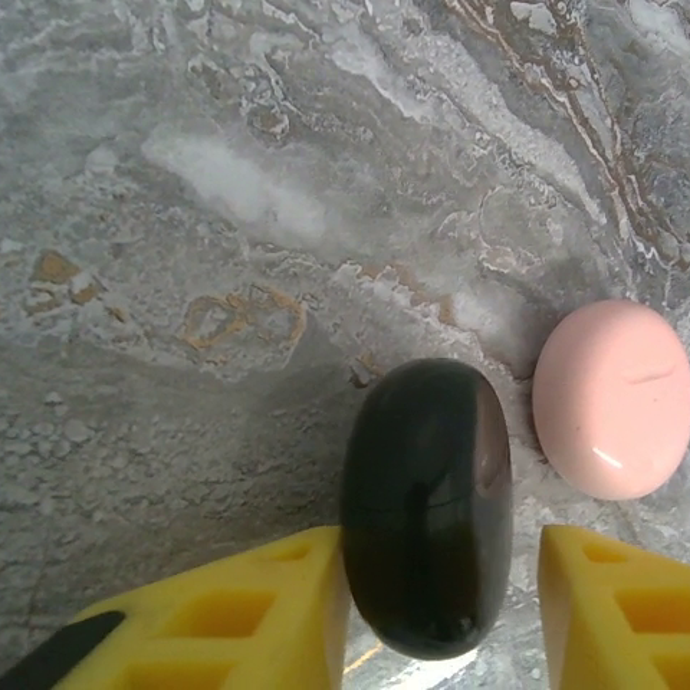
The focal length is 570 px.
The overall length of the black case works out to 4.5 cm.
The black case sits 7.8 cm from the camera.
